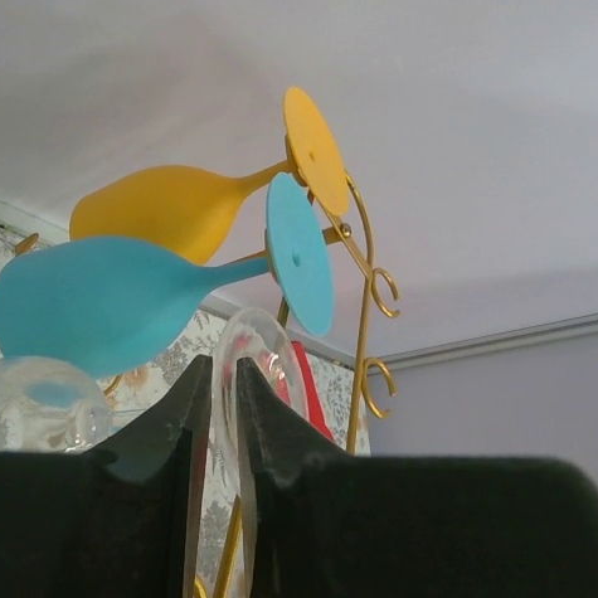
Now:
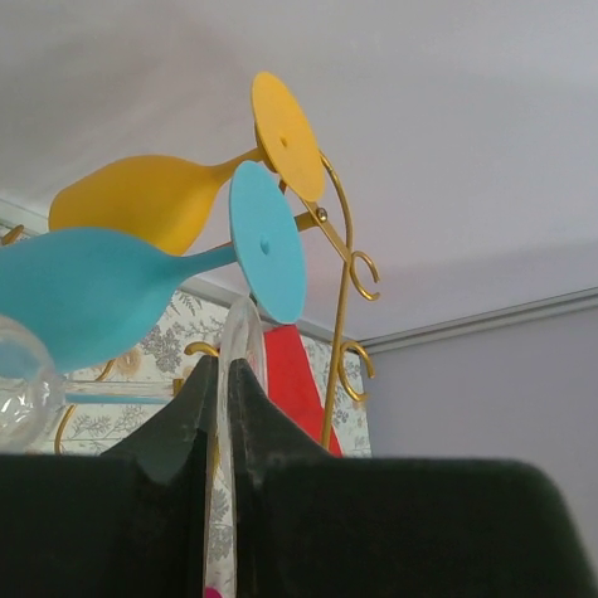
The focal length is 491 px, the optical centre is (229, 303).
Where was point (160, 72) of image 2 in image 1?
[184, 85]
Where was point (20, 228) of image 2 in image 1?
[35, 236]
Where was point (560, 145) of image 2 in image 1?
[575, 169]
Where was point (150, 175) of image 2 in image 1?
[175, 186]
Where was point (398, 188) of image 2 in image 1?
[412, 207]
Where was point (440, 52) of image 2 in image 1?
[461, 73]
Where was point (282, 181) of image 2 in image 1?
[310, 195]
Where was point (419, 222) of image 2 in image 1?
[431, 241]
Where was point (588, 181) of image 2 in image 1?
out of view
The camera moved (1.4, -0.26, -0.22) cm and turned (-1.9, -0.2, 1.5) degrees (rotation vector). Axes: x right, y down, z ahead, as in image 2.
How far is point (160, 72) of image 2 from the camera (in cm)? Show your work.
Same point in image 1: (184, 85)
Lens distortion: small
Corrected for the turn = (184, 85) rotated by (1.9, 0.2, -1.5) degrees = (179, 67)
Parallax in x = 179 - 160 = 19 px
Pixels from centre = 179 - 229 = -50 px
Depth = (focal length * move right - pixels from centre * move ahead) / parallax = (491 * 1.4 - (-50) * (-0.22)) / 19 = (687.4 - 11) / 19 = 676.4 / 19 = 35.6 cm
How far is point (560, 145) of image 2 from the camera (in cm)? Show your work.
Same point in image 1: (575, 169)
Lens distortion: too large to triangulate
Estimated depth ~ 45.6 cm
